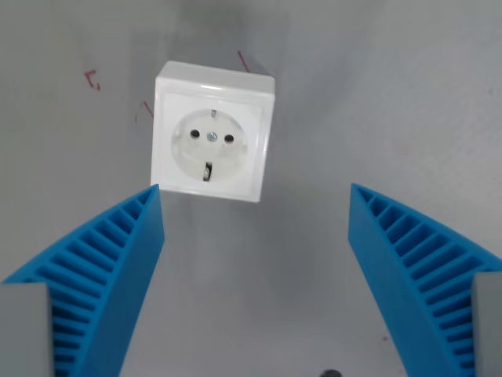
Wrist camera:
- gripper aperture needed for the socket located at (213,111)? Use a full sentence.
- The physical width of the socket located at (213,111) comes out to 5.9 centimetres.
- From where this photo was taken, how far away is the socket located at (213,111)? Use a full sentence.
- The depth at the socket located at (213,111) is 24.1 centimetres.
